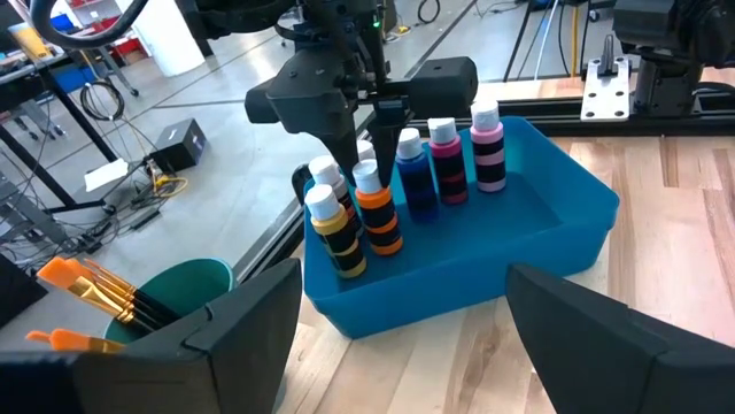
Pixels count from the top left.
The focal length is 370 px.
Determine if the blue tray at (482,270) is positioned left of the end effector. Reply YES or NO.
NO.
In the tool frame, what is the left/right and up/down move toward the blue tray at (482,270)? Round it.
Right 8 cm, down 9 cm.
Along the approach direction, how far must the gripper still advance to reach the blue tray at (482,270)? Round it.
16 cm.
